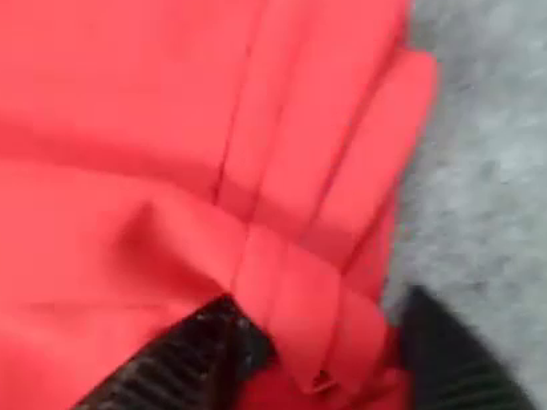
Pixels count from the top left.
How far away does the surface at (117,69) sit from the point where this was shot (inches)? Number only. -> 4.4
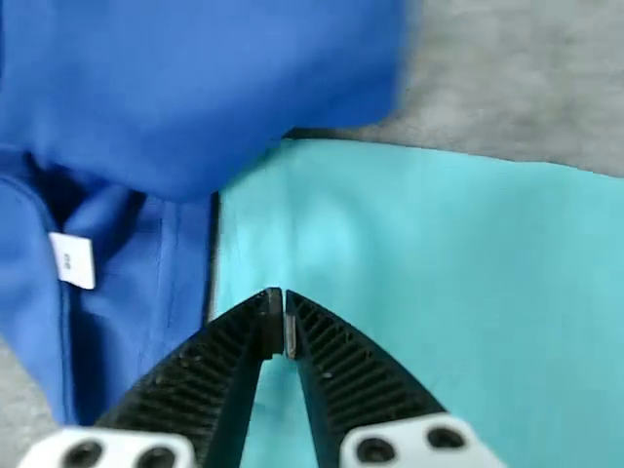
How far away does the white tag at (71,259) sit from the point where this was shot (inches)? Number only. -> 4.8
